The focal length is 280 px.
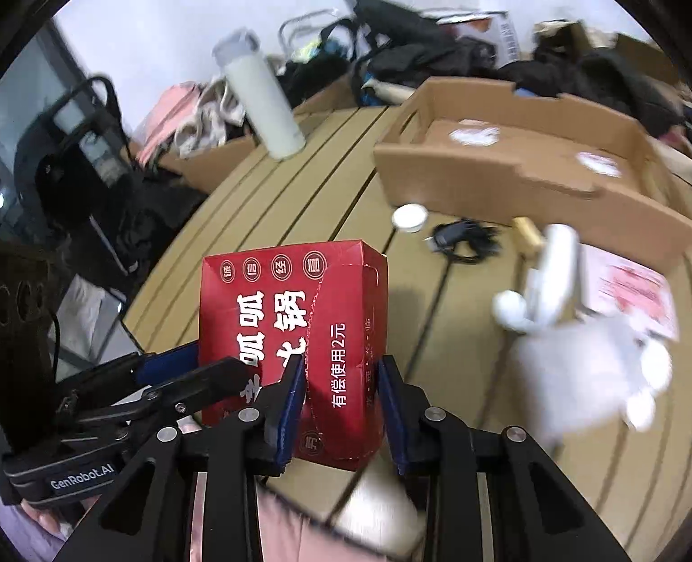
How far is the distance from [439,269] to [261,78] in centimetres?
35.1

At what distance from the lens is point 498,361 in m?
0.159

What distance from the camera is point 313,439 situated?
11.0 centimetres

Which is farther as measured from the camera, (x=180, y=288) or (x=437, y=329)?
(x=180, y=288)

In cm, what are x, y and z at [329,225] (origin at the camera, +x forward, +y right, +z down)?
(28.1, -1.6, -5.7)

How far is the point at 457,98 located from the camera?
0.296m

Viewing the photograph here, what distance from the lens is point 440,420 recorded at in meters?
0.071

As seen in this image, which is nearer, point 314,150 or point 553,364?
point 553,364

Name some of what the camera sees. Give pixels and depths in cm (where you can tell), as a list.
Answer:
- white bottle (265, 106): 34.1 cm
- open shallow cardboard tray (526, 165)
- small white lid (409, 217): 24.1 cm

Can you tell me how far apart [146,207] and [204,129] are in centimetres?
25.6

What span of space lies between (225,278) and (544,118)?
410mm

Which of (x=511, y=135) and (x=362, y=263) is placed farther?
(x=511, y=135)

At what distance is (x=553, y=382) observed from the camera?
0.371ft

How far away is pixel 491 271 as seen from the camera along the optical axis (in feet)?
0.641

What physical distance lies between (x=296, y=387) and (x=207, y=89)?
2.292 ft

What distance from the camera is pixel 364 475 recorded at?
0.473 ft

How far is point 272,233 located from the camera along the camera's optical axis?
0.998 feet

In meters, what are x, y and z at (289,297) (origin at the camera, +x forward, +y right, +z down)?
(0.128, -0.026, 0.008)
